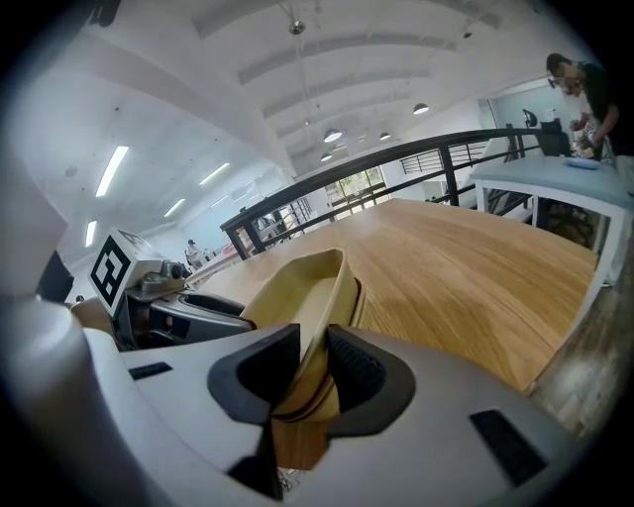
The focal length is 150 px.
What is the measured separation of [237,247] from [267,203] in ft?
1.26

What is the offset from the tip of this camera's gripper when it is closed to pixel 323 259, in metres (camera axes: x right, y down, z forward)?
(0.016, -0.043, 0.066)

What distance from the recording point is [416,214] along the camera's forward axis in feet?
1.38

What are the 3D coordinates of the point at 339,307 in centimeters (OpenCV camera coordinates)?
(1.9, 4.6, 11.5)

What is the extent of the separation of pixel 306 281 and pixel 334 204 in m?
7.49

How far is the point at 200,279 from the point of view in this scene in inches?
58.95

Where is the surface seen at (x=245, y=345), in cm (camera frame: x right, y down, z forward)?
(-3.8, 5.1, 6.9)

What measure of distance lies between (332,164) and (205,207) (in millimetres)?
5798

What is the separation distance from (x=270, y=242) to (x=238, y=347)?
93.0 cm

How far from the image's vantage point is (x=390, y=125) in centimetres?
482.4

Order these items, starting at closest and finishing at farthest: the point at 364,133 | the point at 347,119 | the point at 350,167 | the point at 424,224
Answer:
the point at 424,224 < the point at 350,167 < the point at 347,119 < the point at 364,133

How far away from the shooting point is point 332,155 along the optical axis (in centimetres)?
620.1

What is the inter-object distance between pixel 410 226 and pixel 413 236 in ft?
0.21

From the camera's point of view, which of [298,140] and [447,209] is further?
[298,140]

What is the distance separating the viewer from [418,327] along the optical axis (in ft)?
0.47

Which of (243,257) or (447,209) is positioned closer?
(447,209)

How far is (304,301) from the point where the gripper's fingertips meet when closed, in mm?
67

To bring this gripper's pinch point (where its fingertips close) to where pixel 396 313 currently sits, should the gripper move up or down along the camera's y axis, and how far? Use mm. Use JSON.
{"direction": "down", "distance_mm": 29}

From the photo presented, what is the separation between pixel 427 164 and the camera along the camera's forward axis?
4.79 m

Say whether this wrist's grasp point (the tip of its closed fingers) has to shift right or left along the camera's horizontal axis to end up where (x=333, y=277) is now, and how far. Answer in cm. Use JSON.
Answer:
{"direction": "right", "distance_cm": 2.8}

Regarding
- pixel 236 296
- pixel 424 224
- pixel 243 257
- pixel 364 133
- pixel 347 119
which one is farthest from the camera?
pixel 364 133

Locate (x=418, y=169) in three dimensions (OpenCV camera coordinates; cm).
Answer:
(464.2, -367.5, 546.5)

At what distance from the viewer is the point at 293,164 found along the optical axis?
6.31 metres

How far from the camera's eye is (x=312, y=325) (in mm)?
143

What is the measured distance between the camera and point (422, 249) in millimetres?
261

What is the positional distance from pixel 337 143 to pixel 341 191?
91.58 inches
